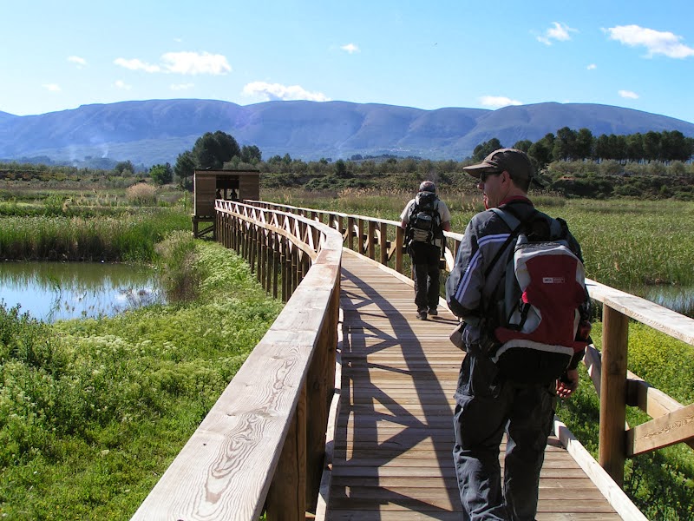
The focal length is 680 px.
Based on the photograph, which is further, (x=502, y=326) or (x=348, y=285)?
(x=348, y=285)

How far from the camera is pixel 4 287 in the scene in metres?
19.5

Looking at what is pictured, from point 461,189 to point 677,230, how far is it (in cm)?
2989

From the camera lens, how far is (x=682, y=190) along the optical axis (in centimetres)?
5800

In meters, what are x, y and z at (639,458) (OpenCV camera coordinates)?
(2.28, 1.54, 5.29)

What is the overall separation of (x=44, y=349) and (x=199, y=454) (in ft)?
25.1

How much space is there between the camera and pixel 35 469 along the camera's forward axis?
539cm

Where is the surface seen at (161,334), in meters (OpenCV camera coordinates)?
(-2.64, 1.06, 9.68)

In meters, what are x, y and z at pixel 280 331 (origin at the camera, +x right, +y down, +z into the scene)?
(-0.26, 0.27, 2.62)

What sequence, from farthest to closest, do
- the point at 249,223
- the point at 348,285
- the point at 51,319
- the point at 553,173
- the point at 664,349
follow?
the point at 553,173, the point at 249,223, the point at 51,319, the point at 348,285, the point at 664,349

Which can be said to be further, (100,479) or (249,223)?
(249,223)

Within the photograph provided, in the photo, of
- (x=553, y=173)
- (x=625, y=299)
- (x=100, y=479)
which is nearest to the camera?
(x=625, y=299)

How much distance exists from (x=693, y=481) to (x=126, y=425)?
4.72 meters

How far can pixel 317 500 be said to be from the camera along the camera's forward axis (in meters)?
3.39

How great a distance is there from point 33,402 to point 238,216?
14.1 meters

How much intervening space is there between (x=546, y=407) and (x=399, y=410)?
2071mm

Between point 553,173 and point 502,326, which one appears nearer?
point 502,326

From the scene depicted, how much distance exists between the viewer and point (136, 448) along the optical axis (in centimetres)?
582

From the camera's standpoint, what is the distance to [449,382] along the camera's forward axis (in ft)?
17.9

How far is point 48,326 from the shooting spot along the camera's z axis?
34.3 ft

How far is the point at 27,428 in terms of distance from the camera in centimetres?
597

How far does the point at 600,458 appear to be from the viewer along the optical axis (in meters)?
3.59

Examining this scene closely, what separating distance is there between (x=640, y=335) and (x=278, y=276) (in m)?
10.3
